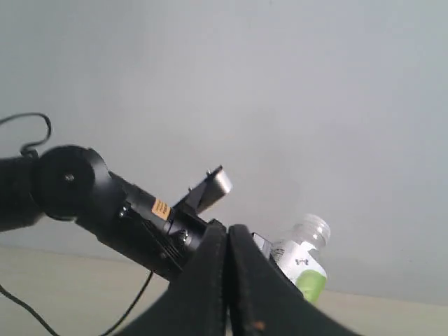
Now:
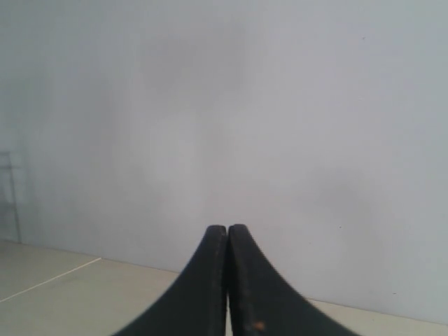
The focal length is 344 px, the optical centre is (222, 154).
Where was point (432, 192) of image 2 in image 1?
[330, 169]
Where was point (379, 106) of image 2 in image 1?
[285, 84]
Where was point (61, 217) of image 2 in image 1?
out of view
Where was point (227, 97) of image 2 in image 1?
[126, 66]
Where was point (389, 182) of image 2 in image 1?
[292, 160]
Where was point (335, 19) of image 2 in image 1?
out of view
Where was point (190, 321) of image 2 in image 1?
on the gripper
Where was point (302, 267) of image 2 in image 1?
hidden
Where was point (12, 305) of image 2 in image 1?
out of view
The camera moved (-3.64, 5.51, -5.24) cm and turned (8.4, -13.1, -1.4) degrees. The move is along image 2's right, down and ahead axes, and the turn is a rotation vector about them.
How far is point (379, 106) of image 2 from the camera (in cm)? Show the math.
Match in image 1: (285, 84)
Lens distortion: small
Without the rotation = (285, 84) rotated by (-8.4, 13.1, 1.4) degrees = (371, 135)
Shift in y = 135 − 106 = 29 px
Pixels from centre = 135 − 154 = -19 px
Depth = (focal length × move down − pixels from centre × move ahead) ÷ shift = (344 × 5.51 − (-19) × (-5.24)) ÷ 29 = (1895.44 − 99.56) ÷ 29 = 1795.88 ÷ 29 = 61.9 cm
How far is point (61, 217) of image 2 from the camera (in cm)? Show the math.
Match in image 1: out of view, so can't triangulate
Depth ≈ 112.4 cm
